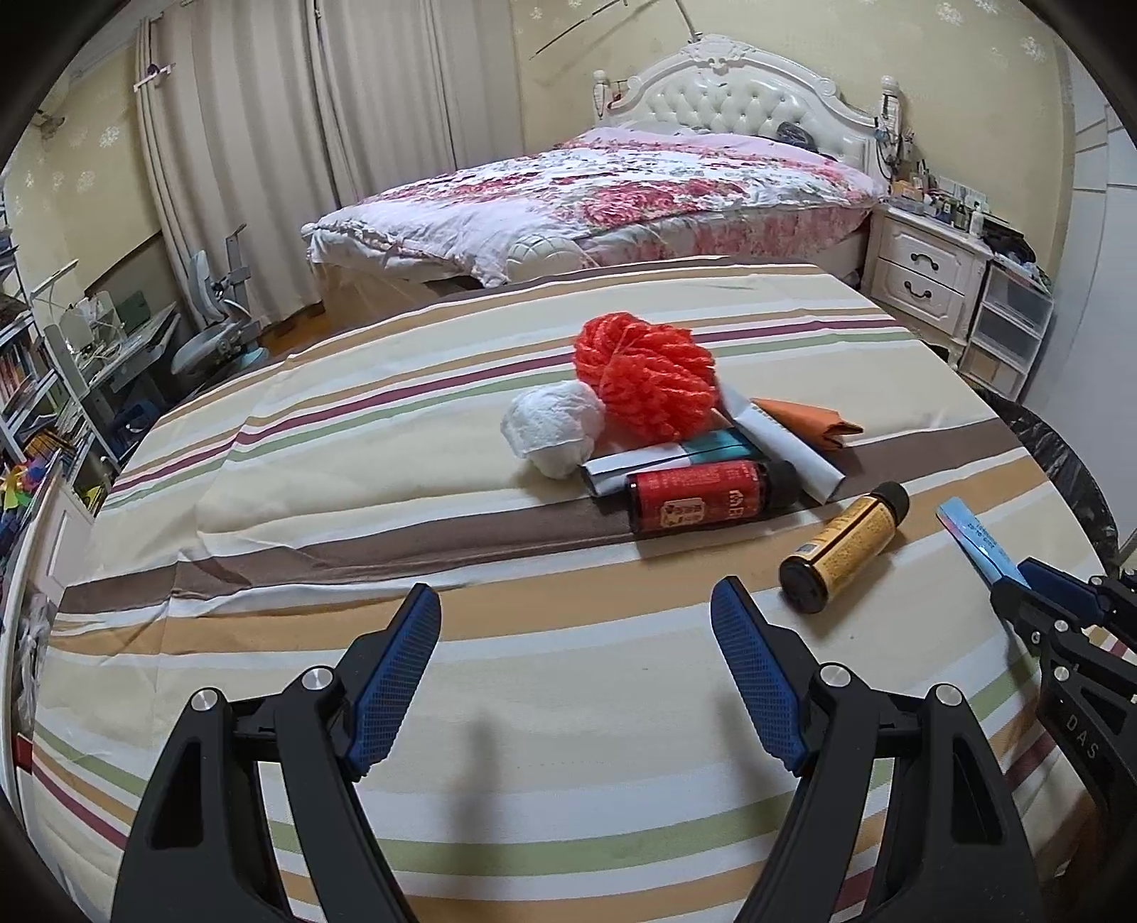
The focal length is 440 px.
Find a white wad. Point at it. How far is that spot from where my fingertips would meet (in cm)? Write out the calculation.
Where the fingertips would meet: at (574, 591), depth ≈ 13.1 cm
White wad: at (555, 427), depth ≈ 18.2 cm
Forward = object depth - fingertip depth = 18.2 - 13.1 = 5.1 cm
Right of the fingertips ≈ -0.8 cm
Down from the fingertips ≈ -5.6 cm
Total distance = √(forward² + right² + down²) = √(5.1² + (-0.8)² + (-5.6)²) = 7.6 cm
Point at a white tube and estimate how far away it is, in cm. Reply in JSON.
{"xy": [782, 448], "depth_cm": 17.8}
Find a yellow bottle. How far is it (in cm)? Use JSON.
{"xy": [846, 547], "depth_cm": 13.4}
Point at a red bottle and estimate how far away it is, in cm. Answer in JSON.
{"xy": [701, 498], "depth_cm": 16.1}
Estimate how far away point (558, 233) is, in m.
0.53
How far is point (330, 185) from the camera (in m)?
1.85
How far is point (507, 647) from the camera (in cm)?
14.8
